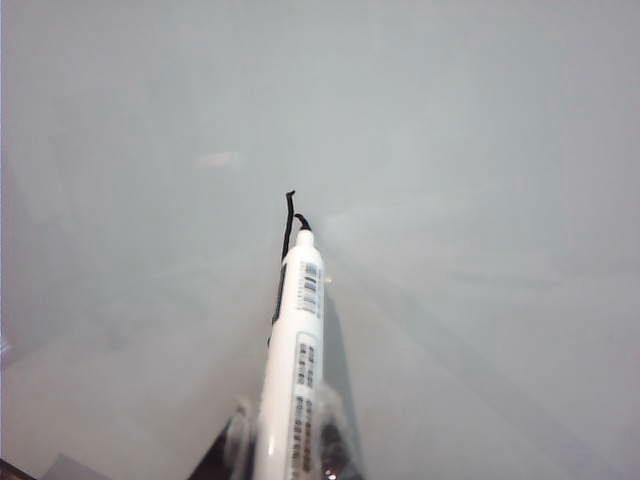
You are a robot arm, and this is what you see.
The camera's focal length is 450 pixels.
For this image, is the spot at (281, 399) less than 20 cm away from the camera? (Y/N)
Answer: Y
